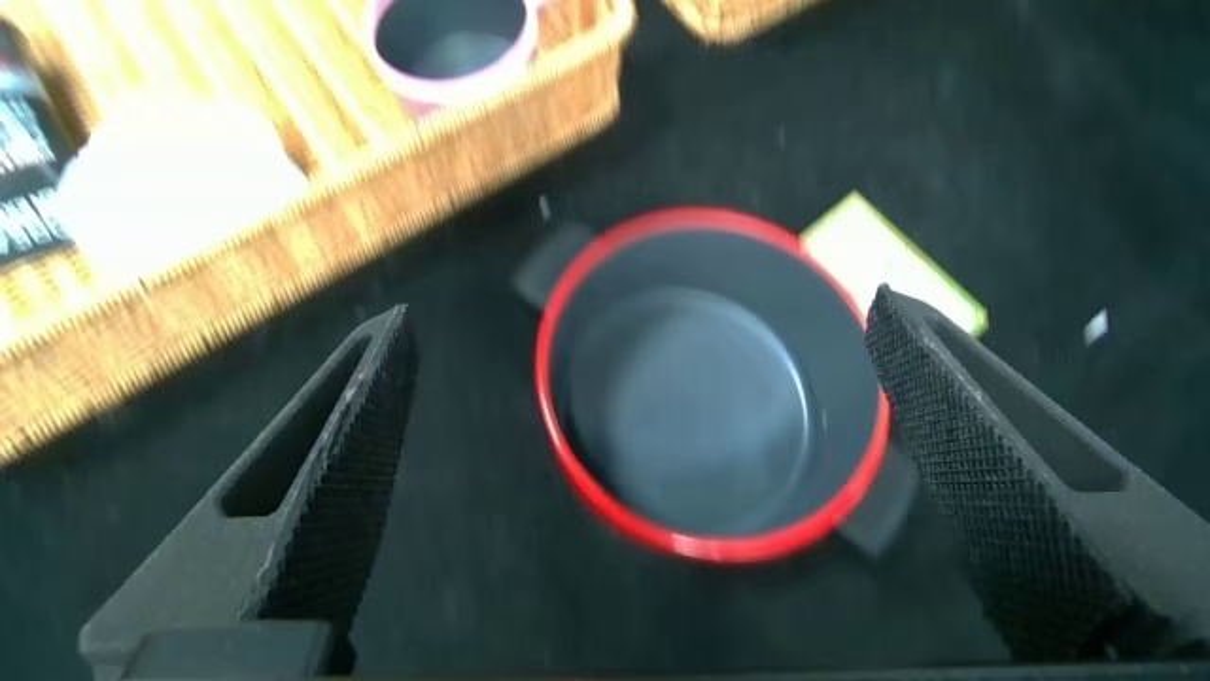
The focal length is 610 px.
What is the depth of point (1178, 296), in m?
0.355
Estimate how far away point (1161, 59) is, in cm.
42.3
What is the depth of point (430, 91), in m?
0.296
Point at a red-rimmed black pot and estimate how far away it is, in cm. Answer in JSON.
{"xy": [711, 400], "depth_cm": 31.2}
